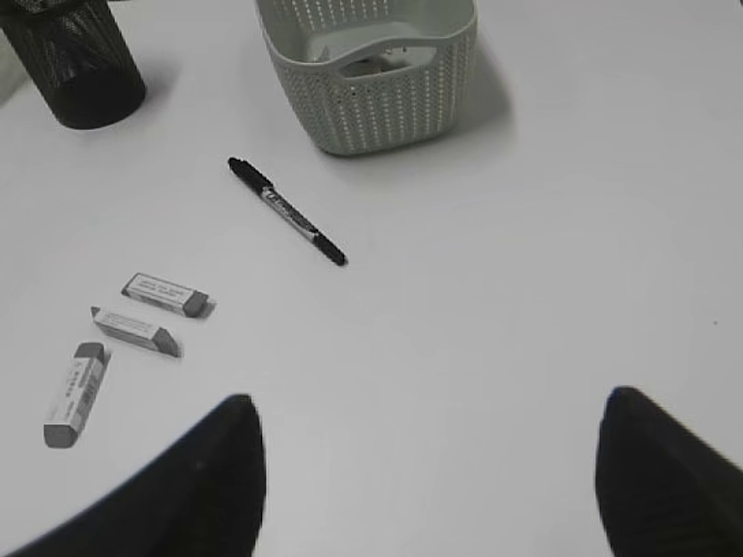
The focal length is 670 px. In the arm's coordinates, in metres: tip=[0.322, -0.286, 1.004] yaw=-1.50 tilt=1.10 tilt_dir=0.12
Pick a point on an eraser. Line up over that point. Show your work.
Eraser: pixel (83, 378)
Going straight down, the gripper lands: below the image
Error right in the image: about -0.220 m
Error up in the image: about 0.160 m
Image right, in the arm's axes = (cos(yaw), sin(yaw)) = (cos(-1.50), sin(-1.50)) = (0.071, -0.997)
Image up, in the arm's axes = (-sin(yaw), cos(yaw)) = (0.997, 0.071)
Move = error right * image right + error up * image up = -0.220 * (0.071, -0.997) + 0.160 * (0.997, 0.071) = (0.144, 0.231) m
Goal = tip + move = (0.322, -0.286) + (0.144, 0.231) = (0.466, -0.055) m
Distance to move = sqrt(0.144^2 + 0.231^2) = 0.272 m
Lined up to begin with (within 0.02 m)? 0.272 >= 0.02, so no
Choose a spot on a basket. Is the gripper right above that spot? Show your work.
Basket: pixel (365, 101)
Going straight down, the gripper lands: below the image
Error right in the image: about -0.057 m
Error up in the image: about 0.359 m
Image right, in the arm's axes = (cos(yaw), sin(yaw)) = (cos(-1.50), sin(-1.50)) = (0.071, -0.997)
Image up, in the arm's axes = (-sin(yaw), cos(yaw)) = (0.997, 0.071)
Move = error right * image right + error up * image up = -0.057 * (0.071, -0.997) + 0.359 * (0.997, 0.071) = (0.354, 0.082) m
Goal = tip + move = (0.322, -0.286) + (0.354, 0.082) = (0.676, -0.204) m
Distance to move = sqrt(0.354^2 + 0.082^2) = 0.363 m
Lined up (within 0.02 m)? 0.363 >= 0.02, so no
